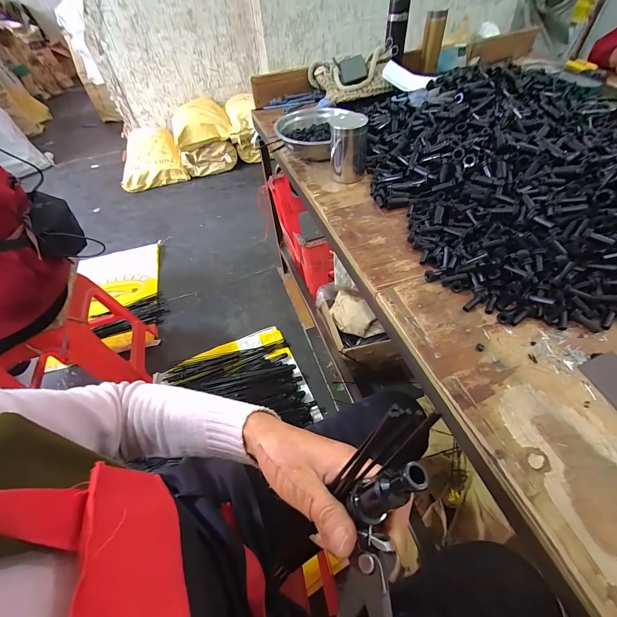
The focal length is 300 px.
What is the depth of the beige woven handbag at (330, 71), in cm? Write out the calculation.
Edges: (307, 77), (389, 58)
True size ~ 26.3 cm
Size in the image = sqrt((389 - 307)**2 + (77 - 58)**2) = 84 px
Distance from the camera = focal length * true size / size in the image = 300 * 26.3 / 84 = 93.9 cm
